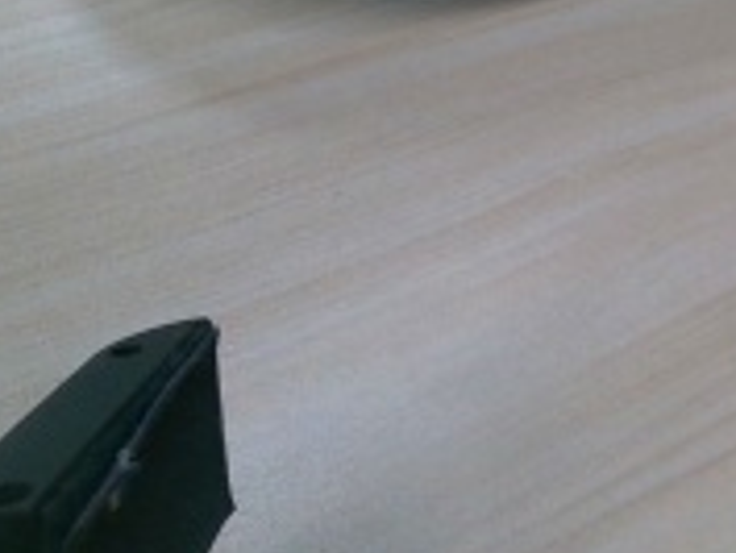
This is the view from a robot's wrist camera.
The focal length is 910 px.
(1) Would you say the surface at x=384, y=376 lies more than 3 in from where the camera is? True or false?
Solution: true
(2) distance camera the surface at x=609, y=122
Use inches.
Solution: roughly 7.9 in
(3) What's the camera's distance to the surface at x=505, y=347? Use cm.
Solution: roughly 16.5 cm
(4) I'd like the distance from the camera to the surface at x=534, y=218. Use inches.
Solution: roughly 7.2 in
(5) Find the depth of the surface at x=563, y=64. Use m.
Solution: roughly 0.208 m
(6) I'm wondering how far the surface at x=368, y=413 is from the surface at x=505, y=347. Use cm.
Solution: roughly 2.9 cm
